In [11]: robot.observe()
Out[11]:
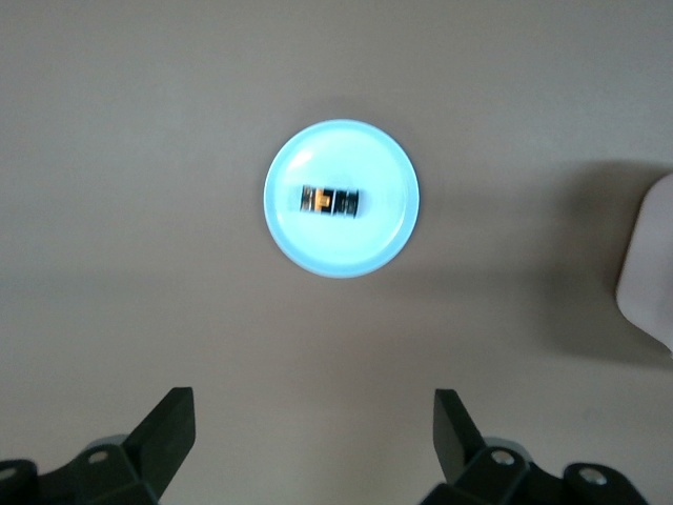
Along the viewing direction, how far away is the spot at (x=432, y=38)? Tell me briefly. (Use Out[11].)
Close to 46.4 centimeters.
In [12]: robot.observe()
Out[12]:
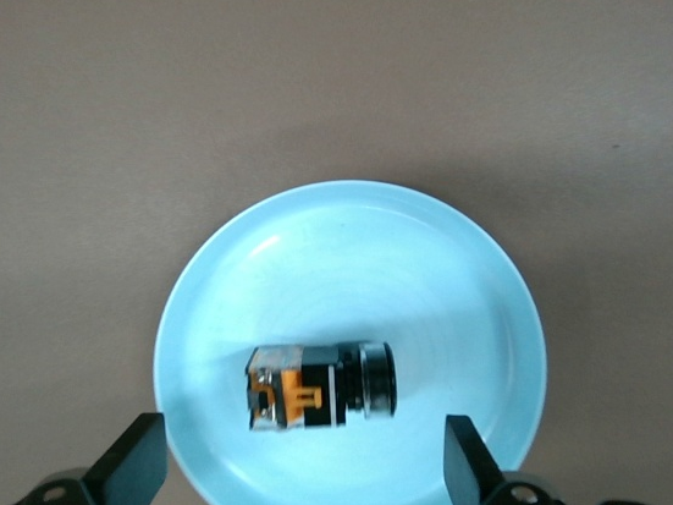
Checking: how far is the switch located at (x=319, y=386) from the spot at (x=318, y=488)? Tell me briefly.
It's about 7.5 centimeters.
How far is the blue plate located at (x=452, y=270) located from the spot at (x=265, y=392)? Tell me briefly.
It comes to 10.4 centimeters.
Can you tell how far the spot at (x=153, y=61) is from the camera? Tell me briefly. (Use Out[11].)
Roughly 47.6 centimeters.
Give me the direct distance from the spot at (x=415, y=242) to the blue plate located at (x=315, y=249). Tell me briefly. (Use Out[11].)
Approximately 12.5 centimeters.
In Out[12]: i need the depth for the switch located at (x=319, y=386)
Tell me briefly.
Depth: 20.5 centimeters.
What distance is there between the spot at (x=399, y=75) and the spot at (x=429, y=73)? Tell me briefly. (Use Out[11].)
I get 3.5 centimeters.
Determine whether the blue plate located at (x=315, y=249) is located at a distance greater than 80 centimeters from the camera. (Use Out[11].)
Nope
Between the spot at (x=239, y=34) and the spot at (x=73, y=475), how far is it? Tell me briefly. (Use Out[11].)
I'd say 48.5 centimeters.
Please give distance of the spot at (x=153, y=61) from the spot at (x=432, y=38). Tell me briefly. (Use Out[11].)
roughly 32.6 centimeters
